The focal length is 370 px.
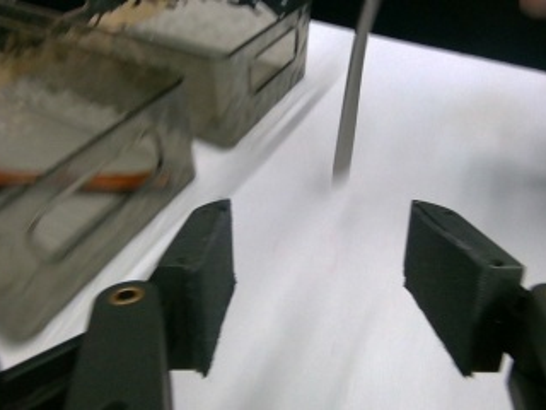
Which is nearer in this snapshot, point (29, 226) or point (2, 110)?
point (29, 226)

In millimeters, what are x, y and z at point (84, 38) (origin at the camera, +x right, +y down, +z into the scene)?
(-143, -127, 286)

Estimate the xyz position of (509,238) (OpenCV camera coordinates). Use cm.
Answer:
(15.9, 2.2, 24.1)

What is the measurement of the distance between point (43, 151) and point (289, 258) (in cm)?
21.0

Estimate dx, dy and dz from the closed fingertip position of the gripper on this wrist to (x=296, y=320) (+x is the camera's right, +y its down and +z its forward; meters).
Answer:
(-0.002, 0.055, 0.087)

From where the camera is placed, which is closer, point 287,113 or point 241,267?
point 241,267

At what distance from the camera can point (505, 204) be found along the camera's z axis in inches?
10.32

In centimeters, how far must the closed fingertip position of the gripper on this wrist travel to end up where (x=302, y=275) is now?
11.1

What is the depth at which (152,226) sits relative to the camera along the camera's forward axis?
0.792 feet

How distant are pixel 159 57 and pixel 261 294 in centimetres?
17.9

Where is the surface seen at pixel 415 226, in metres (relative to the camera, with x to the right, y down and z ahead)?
(0.036, 0.005, 0.093)

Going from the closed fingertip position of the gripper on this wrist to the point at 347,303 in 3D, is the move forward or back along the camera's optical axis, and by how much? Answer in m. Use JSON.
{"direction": "forward", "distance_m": 0.094}

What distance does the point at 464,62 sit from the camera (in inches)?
16.39

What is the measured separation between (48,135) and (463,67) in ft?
1.380

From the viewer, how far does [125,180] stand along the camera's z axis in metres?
0.257

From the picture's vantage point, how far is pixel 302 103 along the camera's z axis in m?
0.346

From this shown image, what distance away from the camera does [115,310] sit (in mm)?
63

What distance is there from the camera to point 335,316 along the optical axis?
0.201 m

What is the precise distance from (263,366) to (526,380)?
0.453 ft

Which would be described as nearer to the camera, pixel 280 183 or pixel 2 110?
pixel 280 183

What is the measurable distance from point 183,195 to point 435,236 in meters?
0.205

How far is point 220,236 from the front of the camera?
8.8 cm

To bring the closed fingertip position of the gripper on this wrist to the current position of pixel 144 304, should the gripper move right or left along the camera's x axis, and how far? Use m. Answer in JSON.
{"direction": "left", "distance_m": 0.036}

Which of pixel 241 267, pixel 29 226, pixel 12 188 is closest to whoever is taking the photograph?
pixel 29 226

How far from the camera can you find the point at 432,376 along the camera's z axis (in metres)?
0.180

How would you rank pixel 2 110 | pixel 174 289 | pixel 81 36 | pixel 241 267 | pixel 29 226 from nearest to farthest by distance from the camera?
1. pixel 174 289
2. pixel 29 226
3. pixel 241 267
4. pixel 81 36
5. pixel 2 110

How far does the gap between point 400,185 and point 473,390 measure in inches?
5.69
